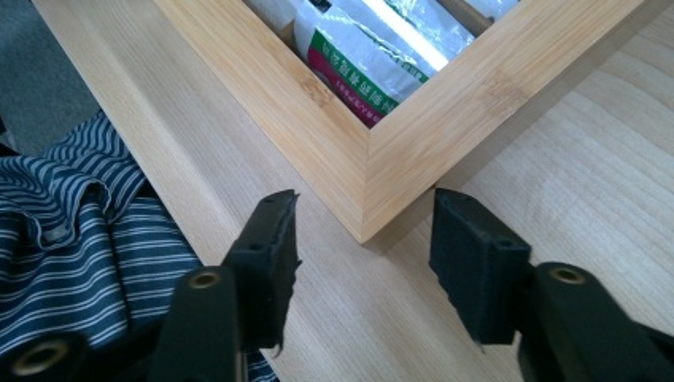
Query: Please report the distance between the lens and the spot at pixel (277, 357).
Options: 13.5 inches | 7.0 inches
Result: 7.0 inches
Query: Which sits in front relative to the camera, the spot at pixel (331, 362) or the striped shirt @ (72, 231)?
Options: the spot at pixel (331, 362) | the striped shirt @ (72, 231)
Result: the spot at pixel (331, 362)
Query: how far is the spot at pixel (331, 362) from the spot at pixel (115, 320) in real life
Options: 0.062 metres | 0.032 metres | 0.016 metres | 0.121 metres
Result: 0.121 metres
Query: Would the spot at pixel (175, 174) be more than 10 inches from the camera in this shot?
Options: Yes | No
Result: No
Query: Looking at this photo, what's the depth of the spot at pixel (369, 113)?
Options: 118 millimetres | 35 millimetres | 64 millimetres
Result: 118 millimetres
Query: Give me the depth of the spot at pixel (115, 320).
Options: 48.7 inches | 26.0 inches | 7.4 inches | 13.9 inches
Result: 7.4 inches
